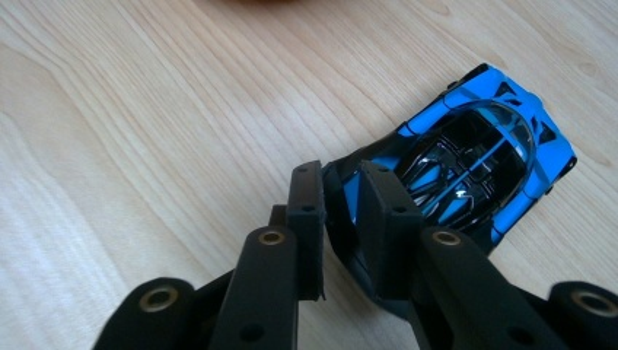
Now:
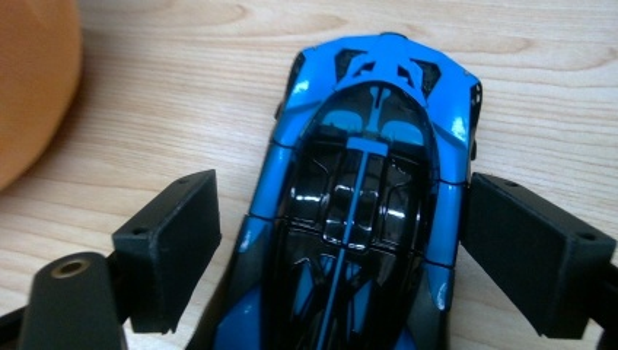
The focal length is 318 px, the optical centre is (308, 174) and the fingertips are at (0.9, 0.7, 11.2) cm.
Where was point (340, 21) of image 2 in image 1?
[502, 63]
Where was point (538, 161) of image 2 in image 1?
[573, 228]
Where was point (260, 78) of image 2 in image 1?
[435, 58]
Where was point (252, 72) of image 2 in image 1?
[433, 51]
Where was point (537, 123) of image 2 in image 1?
[585, 208]
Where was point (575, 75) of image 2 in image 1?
out of view
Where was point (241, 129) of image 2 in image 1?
[408, 77]
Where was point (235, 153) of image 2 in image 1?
[397, 88]
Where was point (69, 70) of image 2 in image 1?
out of view
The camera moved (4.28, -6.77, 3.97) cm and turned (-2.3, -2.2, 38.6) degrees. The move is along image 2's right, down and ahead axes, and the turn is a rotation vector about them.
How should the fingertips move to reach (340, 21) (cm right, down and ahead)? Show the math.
Same point in image 1: (502, 63)
Lens distortion: small
Corrected for the turn = (502, 63) rotated by (2.3, 2.2, -38.6) degrees = (401, -59)
Shift in y = -59 - 21 = -80 px
Pixels from centre = -59 - 174 = -233 px
Depth = (focal length × move down - pixels from centre × move ahead) / shift = (318 × (-6.77) - (-233) × 3.97) / (-80) = (-2152.86 - (-925.01)) / (-80) = -1227.85 / (-80) = 15.3 cm
Right of the camera = (x - centre x) × depth / focal length = (340 - 308) × 15.3 / 318 = 1.5 cm
Down from the camera = (y - centre y) × depth / focal length = (21 - 174) × 15.3 / 318 = -7.4 cm
Offset = (right, down, depth) - fingertips = (1.5, -7.4, 15.3) - (0.9, 0.7, 11.2) = (0.6, -8.1, 4.1) cm
Between the fingers? no
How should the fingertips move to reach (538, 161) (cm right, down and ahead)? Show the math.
Same point in image 1: (573, 228)
Lens distortion: small
Corrected for the turn = (573, 228) rotated by (2.3, 2.2, -38.6) degrees = (566, 30)
Shift in y = 30 - 161 = -131 px
Pixels from centre = 30 - 174 = -144 px
Depth = (focal length × move down - pixels from centre × move ahead) / shift = (318 × (-6.77) - (-144) × 3.97) / (-131) = (-2152.86 - (-571.68)) / (-131) = -1581.18 / (-131) = 12.1 cm
Right of the camera = (x - centre x) × depth / focal length = (538 - 308) × 12.1 / 318 = 8.8 cm
Down from the camera = (y - centre y) × depth / focal length = (161 - 174) × 12.1 / 318 = -0.5 cm
Offset = (right, down, depth) - fingertips = (8.8, -0.5, 12.1) - (0.9, 0.7, 11.2) = (7.9, -1.2, 0.9) cm
Between the fingers? no
